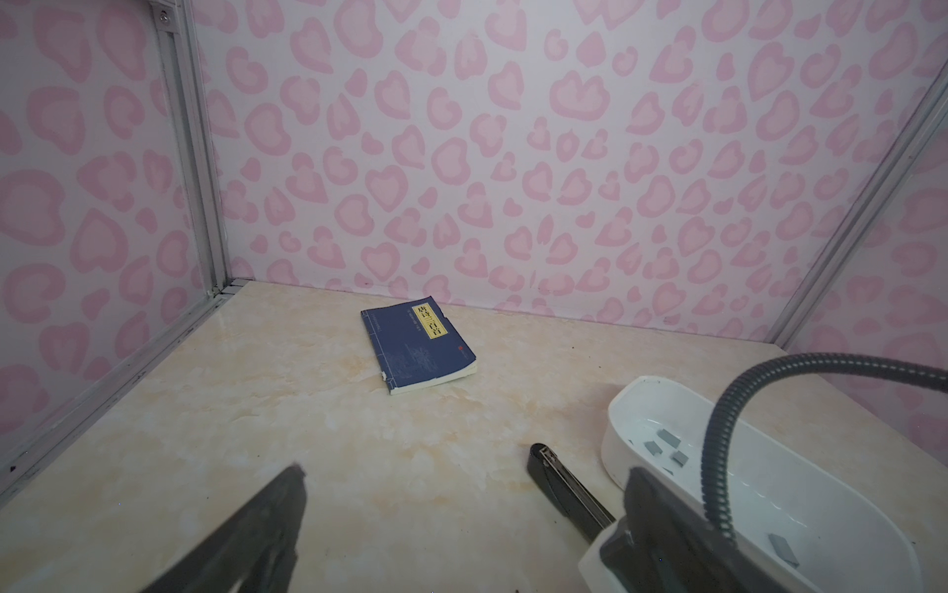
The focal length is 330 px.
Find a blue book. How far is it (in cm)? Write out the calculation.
Location: (418, 349)
Opposite edges: (375, 354), (457, 331)
Size in pixels = √((457 − 375)² + (354 − 331)²) = 85 px
Actual size ≈ 12.9 cm
Distance = focal length × actual size / size in pixels = 330 × 12.9 / 85 = 50.1 cm
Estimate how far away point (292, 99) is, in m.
0.525
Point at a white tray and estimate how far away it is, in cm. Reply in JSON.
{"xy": [646, 381], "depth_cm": 43.5}
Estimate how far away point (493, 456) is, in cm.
37.6
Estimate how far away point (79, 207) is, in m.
0.382
